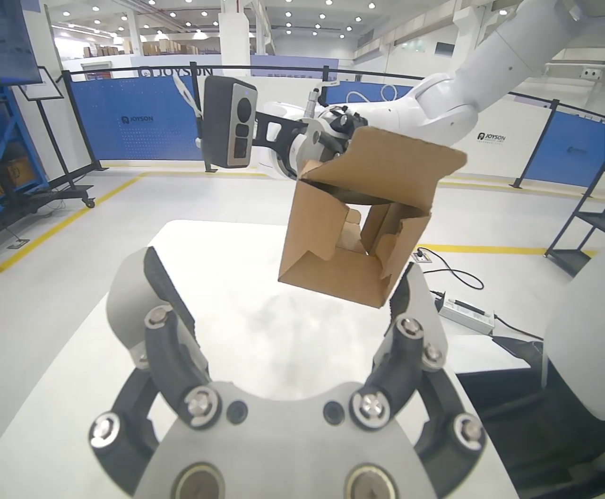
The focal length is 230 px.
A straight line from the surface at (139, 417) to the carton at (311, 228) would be 11.7 centimetres long.
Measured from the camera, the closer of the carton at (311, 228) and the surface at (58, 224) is the carton at (311, 228).
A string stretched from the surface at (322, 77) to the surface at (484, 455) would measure 310.2 centimetres.
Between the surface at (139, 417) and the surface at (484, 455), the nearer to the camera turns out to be the surface at (139, 417).
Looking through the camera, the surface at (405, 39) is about 426.6 centimetres away.
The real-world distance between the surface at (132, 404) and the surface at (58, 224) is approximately 254.2 centimetres.
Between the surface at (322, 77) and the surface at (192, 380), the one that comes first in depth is the surface at (192, 380).
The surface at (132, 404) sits 6.9 centimetres from the camera.
